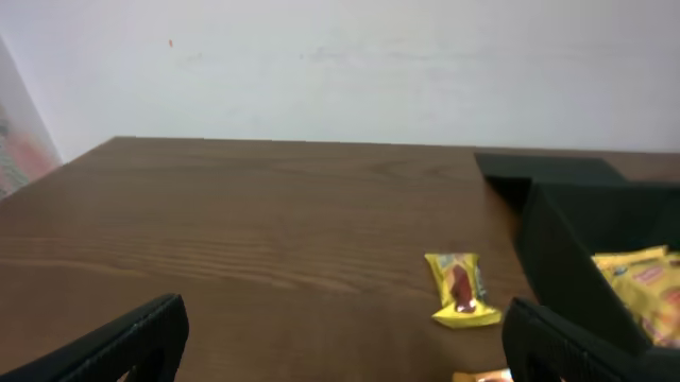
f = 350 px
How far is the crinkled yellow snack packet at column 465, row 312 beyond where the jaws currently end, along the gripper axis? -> About 5.2 in
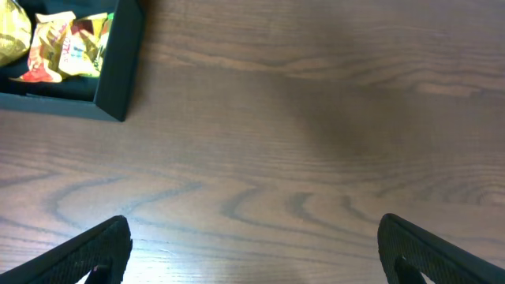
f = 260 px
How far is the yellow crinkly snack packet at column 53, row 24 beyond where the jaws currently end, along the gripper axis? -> About 12.1 in
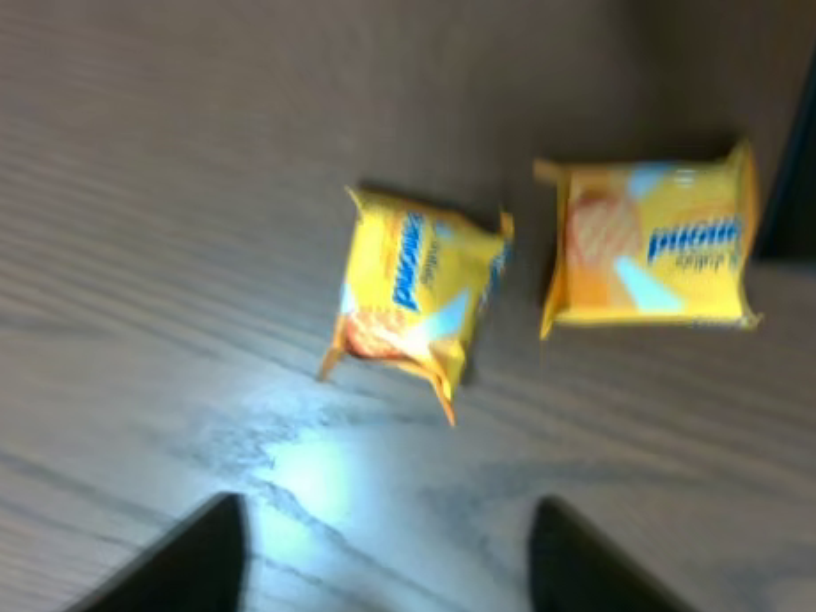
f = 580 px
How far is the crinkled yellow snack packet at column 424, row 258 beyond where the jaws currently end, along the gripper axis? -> About 4.1 in
